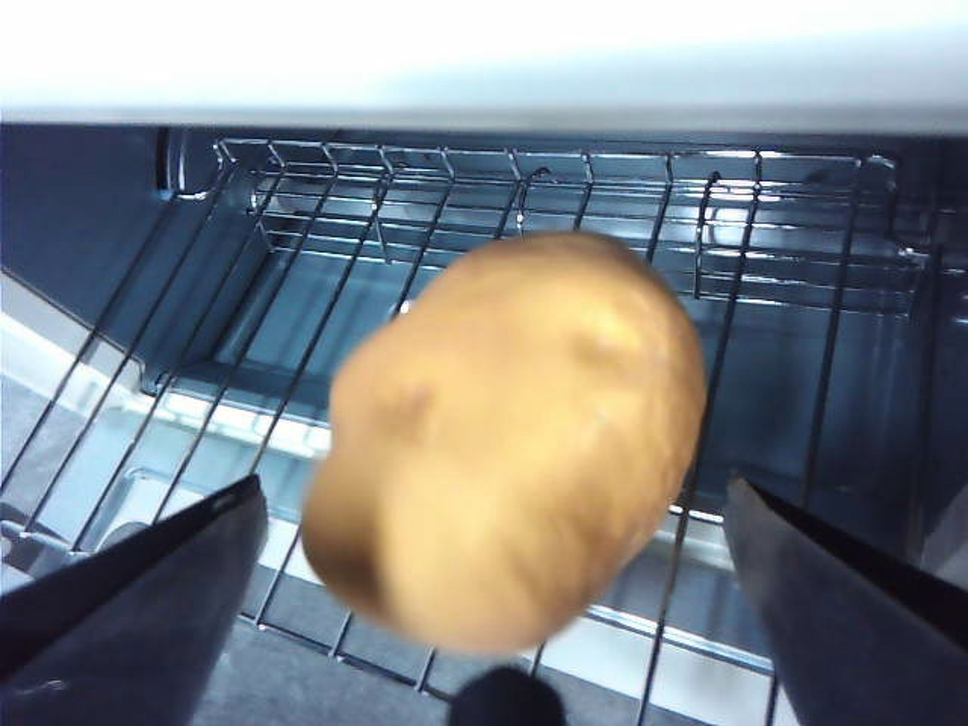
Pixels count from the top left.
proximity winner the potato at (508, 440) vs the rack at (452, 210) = potato
